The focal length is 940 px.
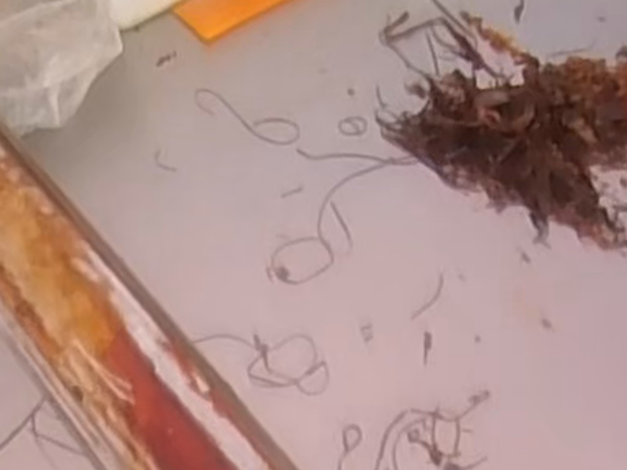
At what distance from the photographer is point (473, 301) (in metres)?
0.760

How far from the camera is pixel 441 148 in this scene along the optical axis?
0.821 m

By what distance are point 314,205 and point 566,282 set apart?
0.213m

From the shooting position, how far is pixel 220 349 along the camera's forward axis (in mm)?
740

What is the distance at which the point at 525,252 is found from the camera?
77.9 centimetres

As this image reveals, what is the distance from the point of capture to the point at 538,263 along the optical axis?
77.5 centimetres

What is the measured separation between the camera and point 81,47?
79.4cm

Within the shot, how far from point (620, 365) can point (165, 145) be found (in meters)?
0.417

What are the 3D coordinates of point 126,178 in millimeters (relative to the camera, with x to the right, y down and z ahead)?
(-164, -50, 814)

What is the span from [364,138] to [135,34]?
0.251 meters

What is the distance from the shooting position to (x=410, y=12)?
901 millimetres

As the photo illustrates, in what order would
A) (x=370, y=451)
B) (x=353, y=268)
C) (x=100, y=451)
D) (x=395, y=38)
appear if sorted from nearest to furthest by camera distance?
(x=100, y=451) < (x=370, y=451) < (x=353, y=268) < (x=395, y=38)

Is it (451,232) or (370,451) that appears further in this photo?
(451,232)

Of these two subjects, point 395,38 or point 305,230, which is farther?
point 395,38

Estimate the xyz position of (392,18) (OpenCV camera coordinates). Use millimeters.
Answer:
(76, -209, 898)

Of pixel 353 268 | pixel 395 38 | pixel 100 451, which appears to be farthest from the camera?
pixel 395 38

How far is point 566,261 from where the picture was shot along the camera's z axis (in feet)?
2.543

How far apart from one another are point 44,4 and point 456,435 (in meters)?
0.477

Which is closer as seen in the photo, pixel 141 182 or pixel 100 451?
pixel 100 451

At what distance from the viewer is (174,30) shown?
2.954 ft

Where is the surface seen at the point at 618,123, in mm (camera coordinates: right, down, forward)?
(262, -97, 824)

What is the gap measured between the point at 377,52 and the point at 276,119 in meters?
0.119

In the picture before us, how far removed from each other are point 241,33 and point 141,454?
65.0 cm
